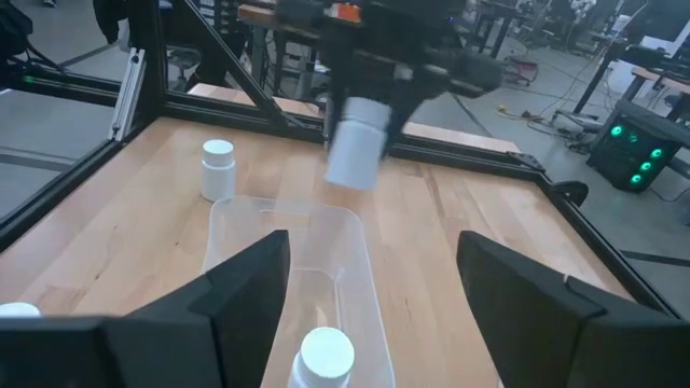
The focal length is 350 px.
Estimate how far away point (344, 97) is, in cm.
28.0
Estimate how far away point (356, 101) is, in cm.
27.3
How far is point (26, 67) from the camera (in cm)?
58.9
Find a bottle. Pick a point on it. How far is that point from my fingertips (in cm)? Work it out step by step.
Where the fingertips would meet: at (378, 252), depth ≈ 10.9 cm
Bottle: at (325, 359), depth ≈ 22.1 cm
Ahead = object depth − fingertip depth = 22.1 − 10.9 = 11.2 cm
Right of the fingertips ≈ -2.3 cm
Down from the fingertips ≈ 8.7 cm
Distance = √(ahead² + right² + down²) = √(11.2² + (-2.3)² + 8.7²) = 14.4 cm
